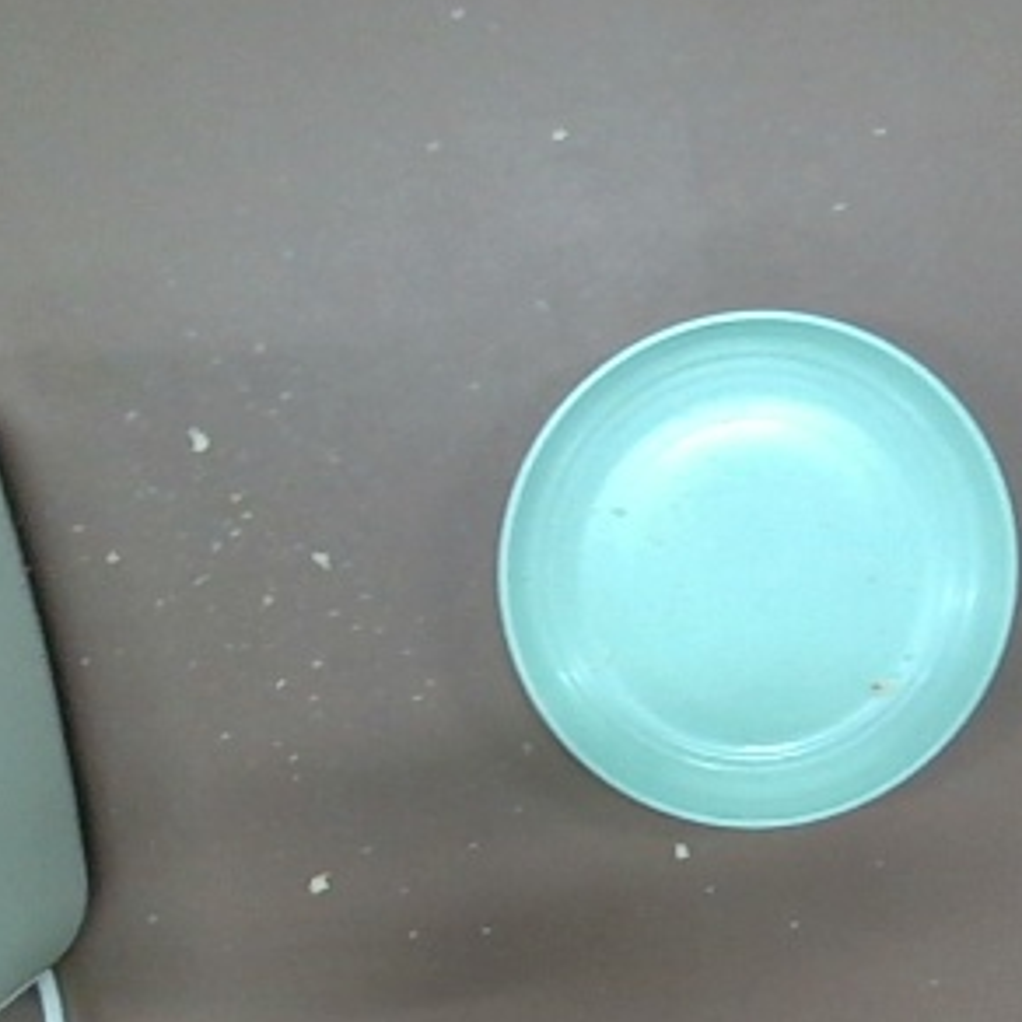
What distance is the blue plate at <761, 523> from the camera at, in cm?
53.4
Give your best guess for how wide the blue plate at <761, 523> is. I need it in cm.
19.7
